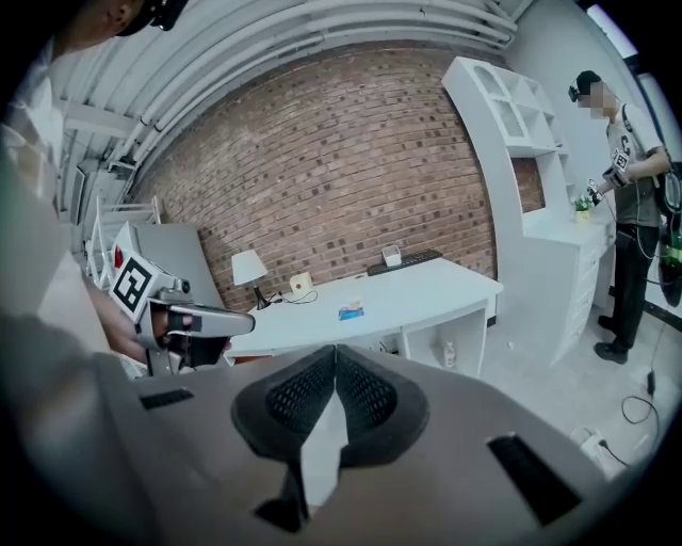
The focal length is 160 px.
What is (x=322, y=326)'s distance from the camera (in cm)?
54.7

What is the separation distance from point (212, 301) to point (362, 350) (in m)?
1.38

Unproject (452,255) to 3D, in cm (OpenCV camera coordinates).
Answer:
(77.5, -8.6, 96.8)

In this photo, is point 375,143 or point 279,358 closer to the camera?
point 279,358

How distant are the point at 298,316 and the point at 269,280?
560mm

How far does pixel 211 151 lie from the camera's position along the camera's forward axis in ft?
3.04

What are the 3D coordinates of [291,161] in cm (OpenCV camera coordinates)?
(-30.7, -69.4, 92.1)

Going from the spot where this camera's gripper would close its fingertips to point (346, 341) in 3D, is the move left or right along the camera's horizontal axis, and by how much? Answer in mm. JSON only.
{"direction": "right", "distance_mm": 32}

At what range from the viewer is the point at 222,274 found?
1.16 metres

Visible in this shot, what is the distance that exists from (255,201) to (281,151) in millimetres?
379

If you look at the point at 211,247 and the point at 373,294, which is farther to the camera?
the point at 211,247

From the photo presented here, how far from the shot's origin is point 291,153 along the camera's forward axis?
906mm

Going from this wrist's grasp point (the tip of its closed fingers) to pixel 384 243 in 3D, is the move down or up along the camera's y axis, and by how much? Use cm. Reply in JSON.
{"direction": "up", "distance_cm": 20.7}

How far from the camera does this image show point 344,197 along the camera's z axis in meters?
0.95

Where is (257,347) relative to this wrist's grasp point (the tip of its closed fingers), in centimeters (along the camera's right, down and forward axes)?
(-28.9, 23.6, 41.3)

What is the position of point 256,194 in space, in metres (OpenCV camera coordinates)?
(-0.568, -0.506, 0.990)

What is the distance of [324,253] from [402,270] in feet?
1.62

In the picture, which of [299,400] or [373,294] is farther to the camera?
[373,294]

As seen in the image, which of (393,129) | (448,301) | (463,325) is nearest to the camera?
(448,301)

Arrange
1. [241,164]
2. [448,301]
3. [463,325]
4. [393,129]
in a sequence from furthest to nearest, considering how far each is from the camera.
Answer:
[241,164] → [393,129] → [463,325] → [448,301]

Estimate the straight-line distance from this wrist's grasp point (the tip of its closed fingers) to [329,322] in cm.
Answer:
47.9

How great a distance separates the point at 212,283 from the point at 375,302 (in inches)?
48.66

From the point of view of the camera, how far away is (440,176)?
85.9cm

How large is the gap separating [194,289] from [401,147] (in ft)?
5.50

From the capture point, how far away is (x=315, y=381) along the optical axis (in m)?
0.08

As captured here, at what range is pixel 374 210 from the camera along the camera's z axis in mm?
954

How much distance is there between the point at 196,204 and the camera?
103.9 cm
